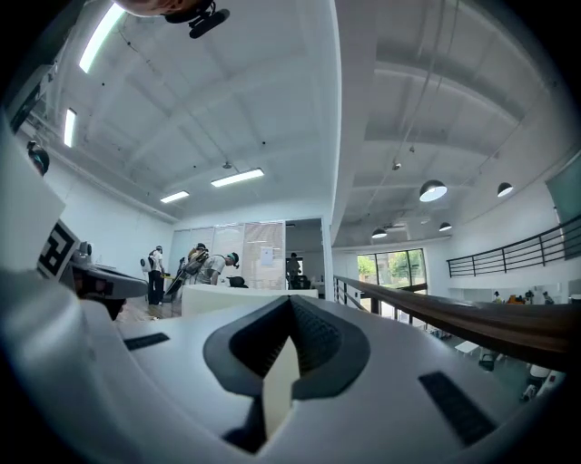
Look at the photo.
Question: What depth does the camera see point (345, 171) at in meters?
Answer: 1.38 m

Question: How far is point (270, 264) to point (379, 220) in meters?
Answer: 4.68 m

Question: Work out whether point (193, 216) or point (325, 209) is the more distant one.
Answer: point (193, 216)

